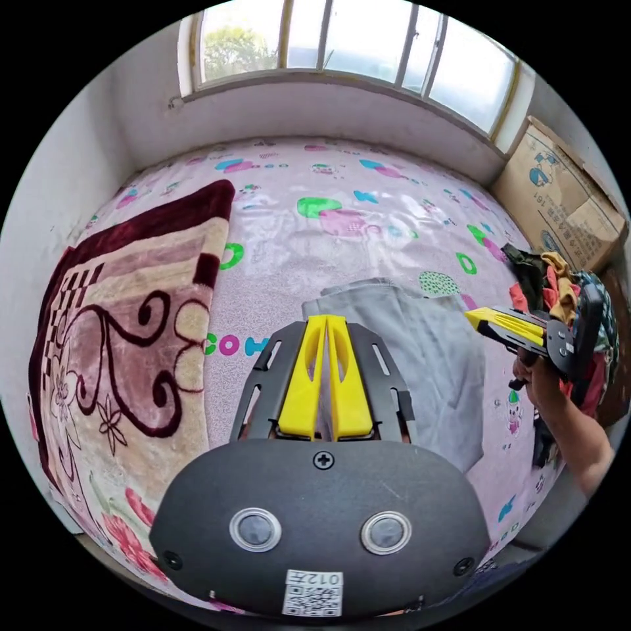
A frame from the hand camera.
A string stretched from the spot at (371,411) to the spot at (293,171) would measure 732 mm.
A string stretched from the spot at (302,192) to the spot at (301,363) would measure 537 mm.
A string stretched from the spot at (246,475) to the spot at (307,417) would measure 31 mm.
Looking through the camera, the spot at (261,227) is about 382 mm away.
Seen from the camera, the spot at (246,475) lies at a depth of 41 mm.
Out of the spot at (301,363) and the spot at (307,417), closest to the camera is the spot at (307,417).
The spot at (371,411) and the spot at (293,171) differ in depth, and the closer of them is the spot at (371,411).
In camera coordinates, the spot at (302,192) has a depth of 456 mm.
